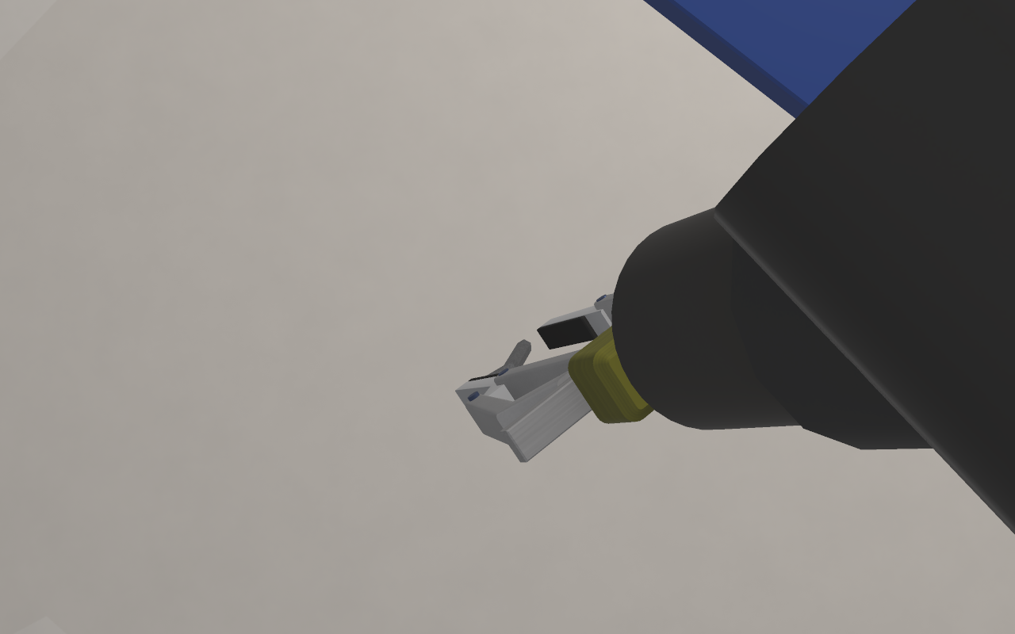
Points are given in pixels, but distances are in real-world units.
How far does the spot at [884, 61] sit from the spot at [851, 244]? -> 0.032 m
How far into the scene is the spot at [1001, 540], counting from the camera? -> 1.372 m
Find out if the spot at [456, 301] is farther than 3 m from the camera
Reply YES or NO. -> NO
